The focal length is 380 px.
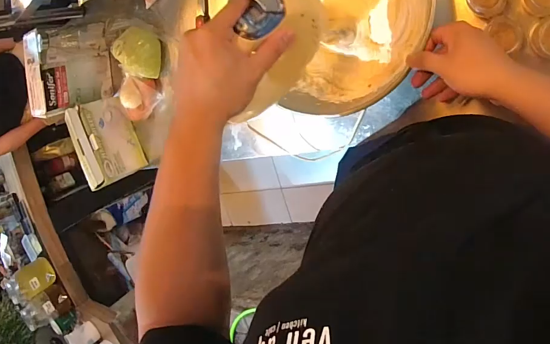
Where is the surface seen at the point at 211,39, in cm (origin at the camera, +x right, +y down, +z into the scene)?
(-7.2, -13.5, 37.4)

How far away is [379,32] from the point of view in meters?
0.514

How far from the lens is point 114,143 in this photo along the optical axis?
37.07 inches

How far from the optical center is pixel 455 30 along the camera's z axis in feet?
1.225

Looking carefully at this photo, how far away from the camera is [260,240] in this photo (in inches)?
67.91

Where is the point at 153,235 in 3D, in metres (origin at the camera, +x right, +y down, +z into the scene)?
(-0.133, 0.068, 0.384)

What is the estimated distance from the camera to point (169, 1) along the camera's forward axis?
0.797 meters

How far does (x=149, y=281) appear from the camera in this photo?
37.6cm

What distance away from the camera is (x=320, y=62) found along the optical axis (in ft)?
1.935

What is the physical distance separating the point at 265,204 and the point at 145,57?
1.147 metres

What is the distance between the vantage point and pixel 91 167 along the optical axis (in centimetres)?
87.7

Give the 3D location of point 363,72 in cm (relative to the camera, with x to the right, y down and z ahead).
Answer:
(13.3, -15.2, 54.4)

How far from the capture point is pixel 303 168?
166.3 cm
